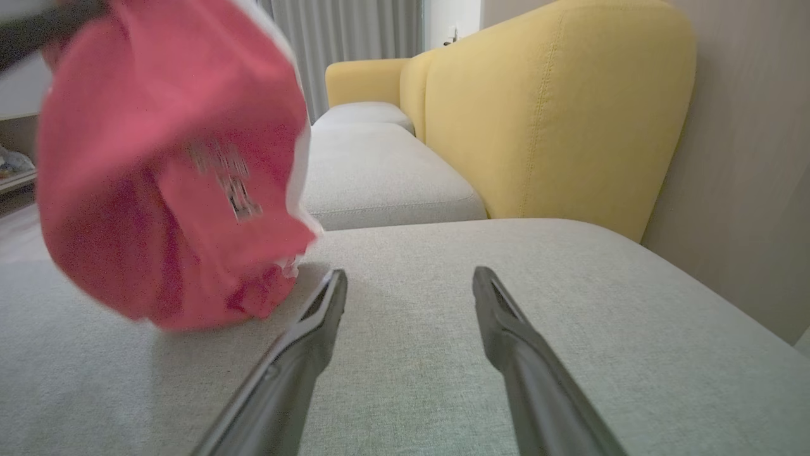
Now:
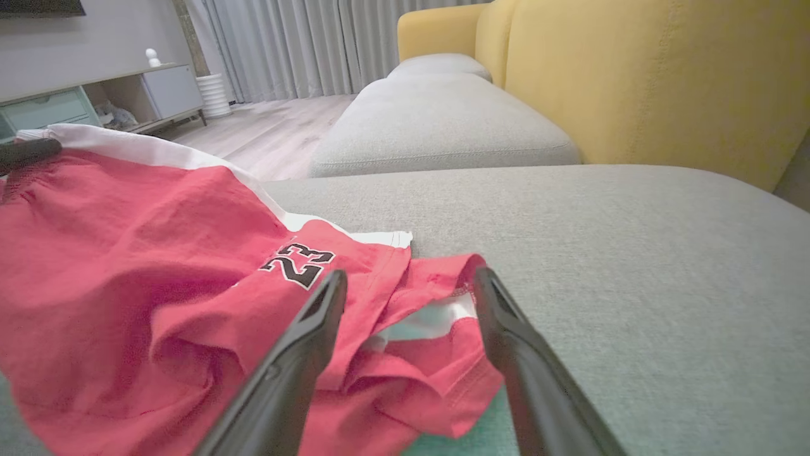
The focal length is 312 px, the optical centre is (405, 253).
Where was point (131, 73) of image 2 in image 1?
[29, 114]
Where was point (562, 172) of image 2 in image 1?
[456, 232]
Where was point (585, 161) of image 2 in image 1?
[488, 211]
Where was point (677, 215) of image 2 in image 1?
[546, 275]
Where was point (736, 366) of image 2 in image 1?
hidden
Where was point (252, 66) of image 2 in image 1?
hidden
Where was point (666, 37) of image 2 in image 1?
[539, 108]
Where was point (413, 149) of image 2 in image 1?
[327, 205]
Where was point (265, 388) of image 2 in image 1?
on the gripper
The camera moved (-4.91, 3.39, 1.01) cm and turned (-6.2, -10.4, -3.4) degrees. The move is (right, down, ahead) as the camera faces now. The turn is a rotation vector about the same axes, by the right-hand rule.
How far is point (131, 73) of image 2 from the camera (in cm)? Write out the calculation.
Same point in image 1: (29, 114)
Lens distortion: too large to triangulate
Depth by eye ≈ 200.5 cm
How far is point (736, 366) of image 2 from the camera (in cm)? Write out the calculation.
Same point in image 1: hidden, so can't triangulate
Depth by eye ≈ 15.6 cm
